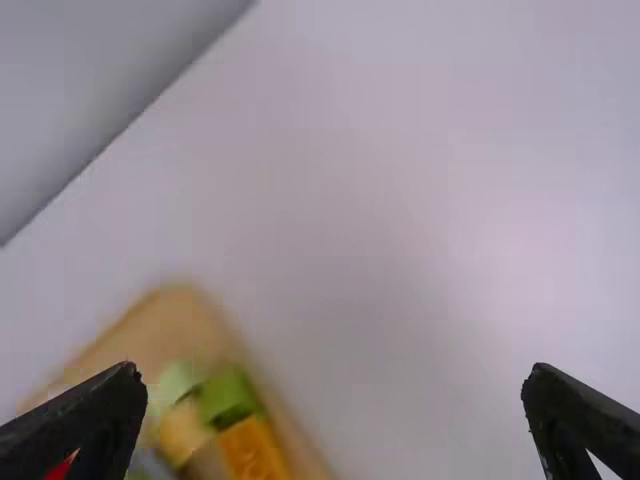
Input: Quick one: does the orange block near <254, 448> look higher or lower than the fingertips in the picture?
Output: Lower
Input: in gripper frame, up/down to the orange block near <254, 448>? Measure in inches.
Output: Down: 6.2 inches
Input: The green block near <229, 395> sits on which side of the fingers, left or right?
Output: Left
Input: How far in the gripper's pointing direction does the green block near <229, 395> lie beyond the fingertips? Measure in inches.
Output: 4.6 inches
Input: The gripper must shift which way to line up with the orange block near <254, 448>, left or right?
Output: Left
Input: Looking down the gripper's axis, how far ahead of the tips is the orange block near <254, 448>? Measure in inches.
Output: 3.8 inches
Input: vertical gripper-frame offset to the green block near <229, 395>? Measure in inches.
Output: Down: 5.2 inches
